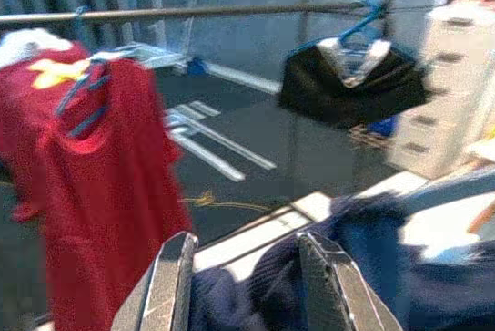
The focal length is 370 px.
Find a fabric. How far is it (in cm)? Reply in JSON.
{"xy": [386, 94], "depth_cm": 87.4}
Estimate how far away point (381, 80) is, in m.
0.86
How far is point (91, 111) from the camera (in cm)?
55.8
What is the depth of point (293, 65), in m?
1.00
